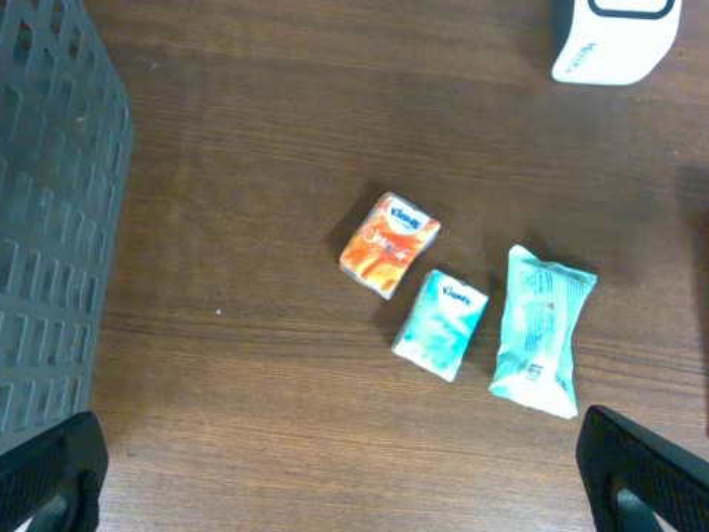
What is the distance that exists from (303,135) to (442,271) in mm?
176

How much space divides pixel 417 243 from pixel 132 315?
0.804 feet

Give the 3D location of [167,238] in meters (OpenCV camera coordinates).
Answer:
(-0.162, -0.024, 0.412)

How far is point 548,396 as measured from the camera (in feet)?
1.183

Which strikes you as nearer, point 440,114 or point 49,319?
point 49,319

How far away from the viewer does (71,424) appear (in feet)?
0.278

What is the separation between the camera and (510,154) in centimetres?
44.4

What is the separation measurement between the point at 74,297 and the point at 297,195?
19.3cm

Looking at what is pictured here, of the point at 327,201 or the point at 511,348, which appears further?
the point at 327,201

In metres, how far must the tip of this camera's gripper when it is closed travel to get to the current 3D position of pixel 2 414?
0.258

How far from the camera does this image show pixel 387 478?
0.383 meters

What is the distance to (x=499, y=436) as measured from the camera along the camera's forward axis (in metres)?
0.394

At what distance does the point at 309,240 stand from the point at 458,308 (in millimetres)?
139

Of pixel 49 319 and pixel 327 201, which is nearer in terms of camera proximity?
pixel 49 319

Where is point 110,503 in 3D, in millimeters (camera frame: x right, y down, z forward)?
(-192, 186, 369)

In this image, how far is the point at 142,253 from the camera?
16.08 inches

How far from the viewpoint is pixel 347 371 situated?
0.398 m

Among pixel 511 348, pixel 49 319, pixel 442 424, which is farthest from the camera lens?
pixel 442 424

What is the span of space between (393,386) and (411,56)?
30.7 centimetres

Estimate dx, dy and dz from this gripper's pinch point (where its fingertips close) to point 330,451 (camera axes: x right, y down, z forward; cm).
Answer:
(-1.7, 11.5, 29.0)

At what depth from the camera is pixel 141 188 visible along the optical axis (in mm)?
420

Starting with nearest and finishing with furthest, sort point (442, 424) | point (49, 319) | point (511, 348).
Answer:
1. point (49, 319)
2. point (511, 348)
3. point (442, 424)

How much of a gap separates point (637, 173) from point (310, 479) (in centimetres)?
39.8

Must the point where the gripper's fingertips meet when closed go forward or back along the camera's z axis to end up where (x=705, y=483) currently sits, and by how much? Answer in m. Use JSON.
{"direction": "back", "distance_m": 0.030}

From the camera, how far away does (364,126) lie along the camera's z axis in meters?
0.443

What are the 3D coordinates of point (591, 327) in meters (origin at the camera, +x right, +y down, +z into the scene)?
(0.204, 0.053, 0.415)

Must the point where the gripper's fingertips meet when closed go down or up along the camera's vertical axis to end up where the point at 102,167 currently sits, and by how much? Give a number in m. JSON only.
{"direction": "up", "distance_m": 0.109}
